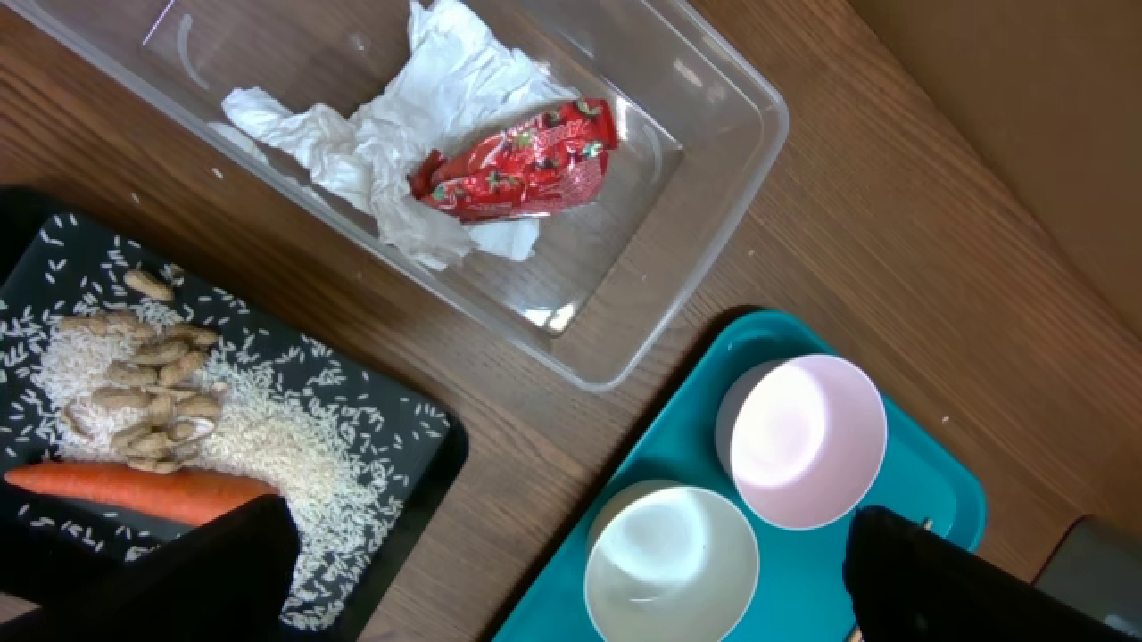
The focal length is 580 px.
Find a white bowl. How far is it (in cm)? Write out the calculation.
Pixel: (671, 553)
Edges: (587, 561), (757, 561)
Size in the image = 757 − 587 = 170 px
Real size ≈ 11.3 cm
Depth = focal length × real size ÷ size in the image = 580 × 11.3 ÷ 170 = 38.6 cm
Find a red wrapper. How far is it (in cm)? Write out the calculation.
Pixel: (529, 172)
Edges: (428, 205), (617, 138)
Size in the image = √((617 − 428)² + (205 − 138)²) = 201 px
Real size ≈ 11.3 cm
Depth = focal length × real size ÷ size in the image = 580 × 11.3 ÷ 201 = 32.6 cm
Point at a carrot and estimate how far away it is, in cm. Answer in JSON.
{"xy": [188, 496], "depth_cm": 32.2}
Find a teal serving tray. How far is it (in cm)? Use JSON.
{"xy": [925, 487], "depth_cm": 47.2}
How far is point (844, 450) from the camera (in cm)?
41.3
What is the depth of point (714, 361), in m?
0.409
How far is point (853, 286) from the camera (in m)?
0.438
